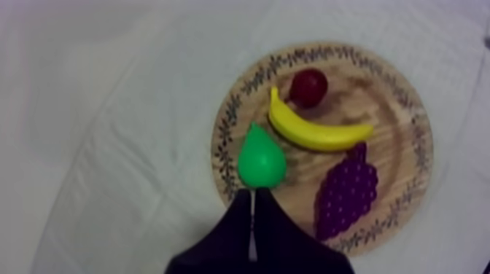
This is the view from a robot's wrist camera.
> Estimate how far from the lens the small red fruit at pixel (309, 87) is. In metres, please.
0.370
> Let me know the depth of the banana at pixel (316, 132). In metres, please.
0.361
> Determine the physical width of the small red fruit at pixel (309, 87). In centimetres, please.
4.8
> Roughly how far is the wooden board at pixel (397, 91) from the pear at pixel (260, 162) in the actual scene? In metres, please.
0.230
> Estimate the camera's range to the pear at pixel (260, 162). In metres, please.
0.350
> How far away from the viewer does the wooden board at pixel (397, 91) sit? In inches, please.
14.5
